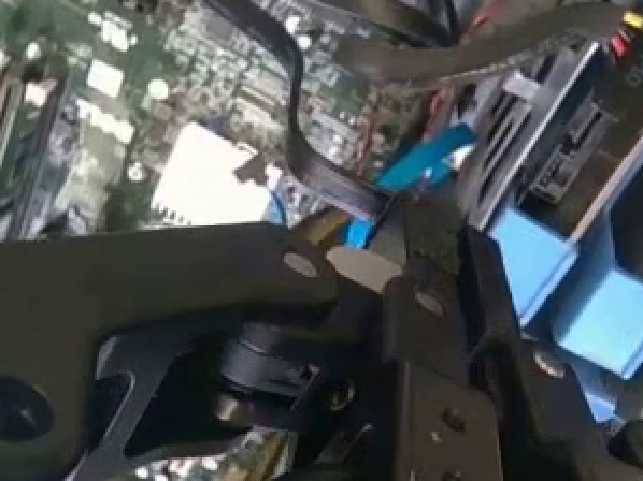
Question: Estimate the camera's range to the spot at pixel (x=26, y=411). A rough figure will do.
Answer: Somewhere near 0.08 m.

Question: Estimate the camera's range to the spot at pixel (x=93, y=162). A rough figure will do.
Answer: Somewhere near 0.38 m.

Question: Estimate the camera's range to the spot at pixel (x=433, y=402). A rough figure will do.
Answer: Somewhere near 0.09 m.

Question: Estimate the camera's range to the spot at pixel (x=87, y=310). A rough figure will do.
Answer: Somewhere near 0.09 m.

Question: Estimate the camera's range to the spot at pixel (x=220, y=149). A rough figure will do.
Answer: Somewhere near 0.36 m.

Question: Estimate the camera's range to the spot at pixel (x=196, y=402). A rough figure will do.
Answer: Somewhere near 0.10 m.

